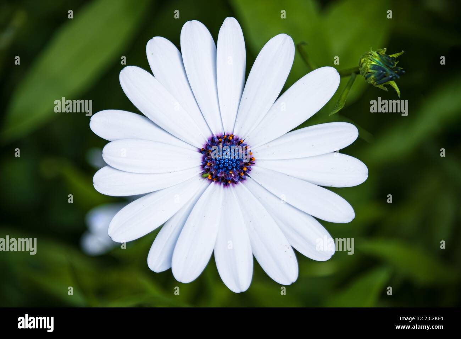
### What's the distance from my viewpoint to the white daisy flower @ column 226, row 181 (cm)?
16.0cm

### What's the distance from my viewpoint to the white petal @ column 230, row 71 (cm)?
14.9cm

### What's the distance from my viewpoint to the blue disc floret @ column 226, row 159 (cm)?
16.0cm

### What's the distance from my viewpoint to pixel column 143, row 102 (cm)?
14.6cm

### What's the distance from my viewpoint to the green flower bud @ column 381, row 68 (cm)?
14.3cm

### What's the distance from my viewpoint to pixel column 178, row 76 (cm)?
14.9cm

